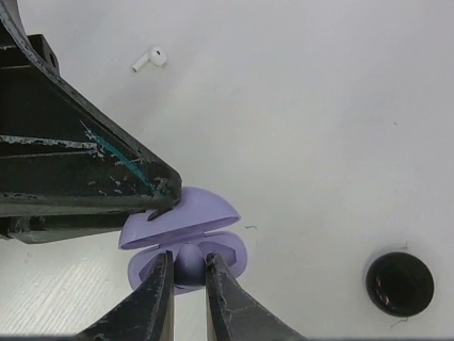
1. If this image loads line by line from the bottom up, which of the black disc or the white earbud @ 156,55 appears on screen first?
the black disc
2. If someone blew on the black disc from the side facing away from the middle of the photo, which way would it drift in the image, right or left?
left
3. Turn the image a quarter turn counterclockwise. Which of the white earbud @ 156,55 or the black disc would then be further right?
the black disc
4. If the lid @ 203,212 and the black disc are sorted by x with reverse=False, which ends up last, the lid or the black disc?
the black disc
